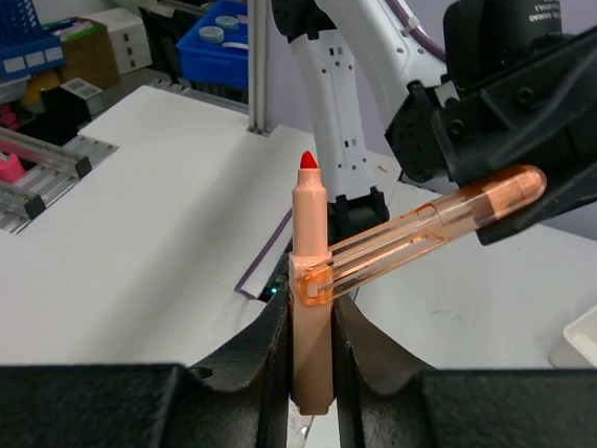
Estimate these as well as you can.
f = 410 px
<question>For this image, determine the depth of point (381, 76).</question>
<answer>0.357 m.</answer>
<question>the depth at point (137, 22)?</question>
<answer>2.487 m.</answer>
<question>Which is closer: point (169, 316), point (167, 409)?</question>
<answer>Point (167, 409).</answer>
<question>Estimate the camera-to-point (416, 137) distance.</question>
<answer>0.327 m.</answer>
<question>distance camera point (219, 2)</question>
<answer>1.210 m.</answer>
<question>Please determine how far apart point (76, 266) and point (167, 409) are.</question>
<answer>0.640 m.</answer>
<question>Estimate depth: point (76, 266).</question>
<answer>0.594 m.</answer>
